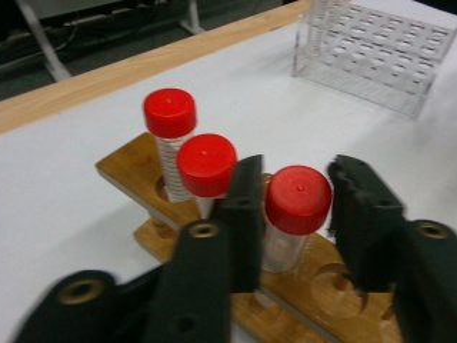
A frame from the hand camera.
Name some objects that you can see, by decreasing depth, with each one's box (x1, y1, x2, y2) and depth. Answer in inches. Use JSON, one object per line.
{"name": "clear acrylic tube rack", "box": [293, 0, 457, 119], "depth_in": 12.2}
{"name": "wooden tube rack", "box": [96, 133, 401, 342], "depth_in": 4.7}

